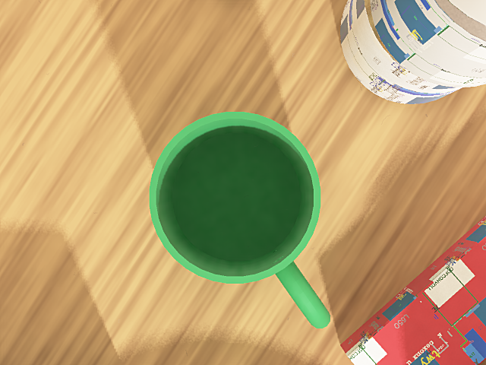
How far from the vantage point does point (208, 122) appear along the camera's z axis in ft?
1.37

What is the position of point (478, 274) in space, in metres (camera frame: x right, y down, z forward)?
(0.113, 0.044, 0.477)

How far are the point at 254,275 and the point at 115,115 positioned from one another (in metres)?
0.14

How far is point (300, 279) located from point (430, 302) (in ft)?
0.27

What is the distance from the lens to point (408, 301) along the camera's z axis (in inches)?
18.86

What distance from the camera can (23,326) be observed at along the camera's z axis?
20.30 inches

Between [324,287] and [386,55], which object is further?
[324,287]

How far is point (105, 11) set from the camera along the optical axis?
1.698ft

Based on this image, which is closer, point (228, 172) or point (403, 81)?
point (403, 81)

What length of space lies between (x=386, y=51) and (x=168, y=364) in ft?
0.68

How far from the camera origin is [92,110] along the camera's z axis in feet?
1.70

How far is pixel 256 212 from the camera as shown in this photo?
0.51m

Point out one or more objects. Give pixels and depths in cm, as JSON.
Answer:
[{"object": "mug", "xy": [239, 204], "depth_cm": 51.2}]

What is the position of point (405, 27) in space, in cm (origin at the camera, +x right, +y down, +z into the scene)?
(5.8, -5.5, 35.3)

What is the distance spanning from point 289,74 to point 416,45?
16.4 centimetres

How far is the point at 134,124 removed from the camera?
0.52 metres

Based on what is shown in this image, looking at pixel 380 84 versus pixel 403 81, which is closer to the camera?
pixel 403 81

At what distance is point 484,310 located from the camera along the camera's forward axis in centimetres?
47.7
